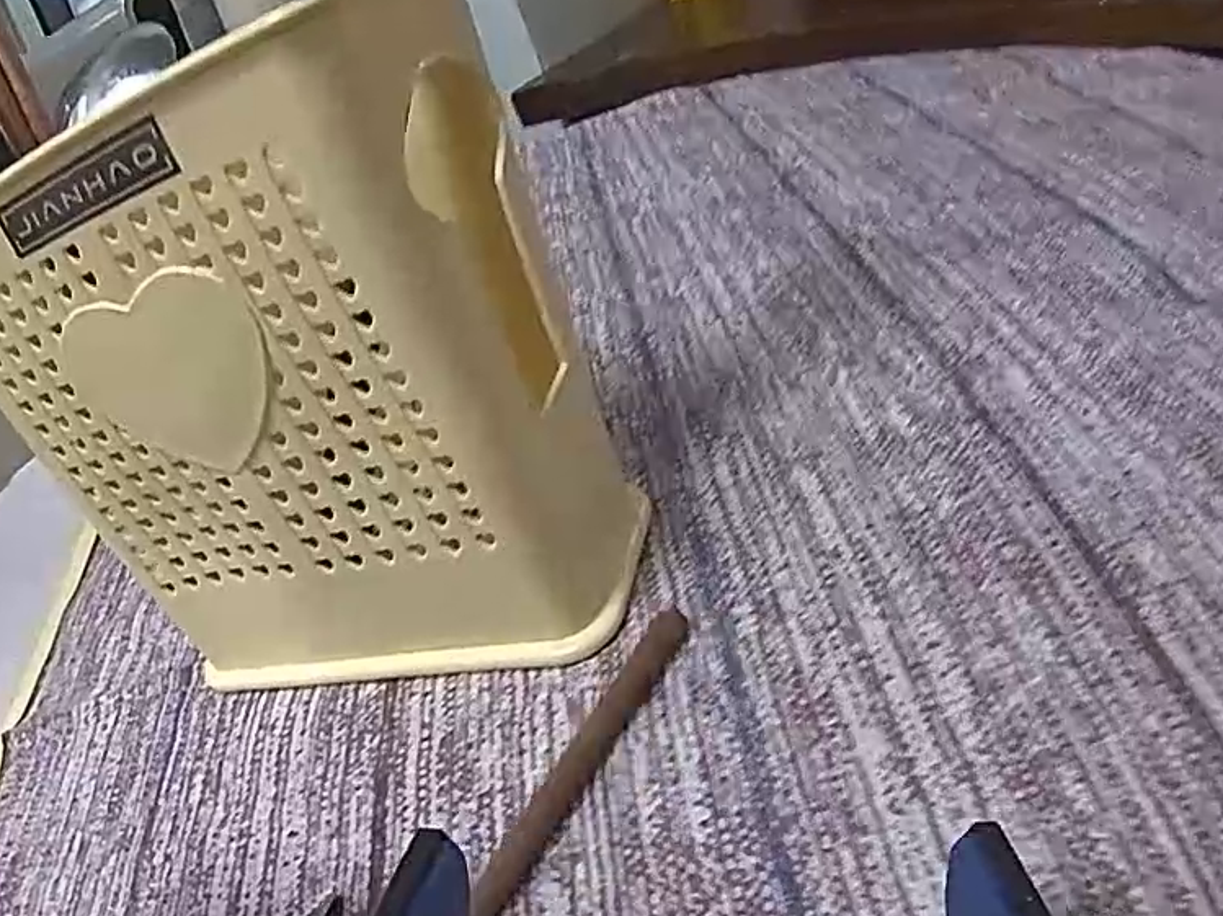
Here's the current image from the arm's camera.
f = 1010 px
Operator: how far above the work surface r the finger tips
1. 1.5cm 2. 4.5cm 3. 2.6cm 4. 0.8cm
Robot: 2
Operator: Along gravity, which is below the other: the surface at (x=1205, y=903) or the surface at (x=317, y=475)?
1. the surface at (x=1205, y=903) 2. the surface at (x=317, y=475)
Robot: 1
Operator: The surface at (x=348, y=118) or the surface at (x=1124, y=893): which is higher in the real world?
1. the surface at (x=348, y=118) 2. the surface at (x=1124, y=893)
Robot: 1
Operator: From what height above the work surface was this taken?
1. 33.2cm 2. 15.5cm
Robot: 2
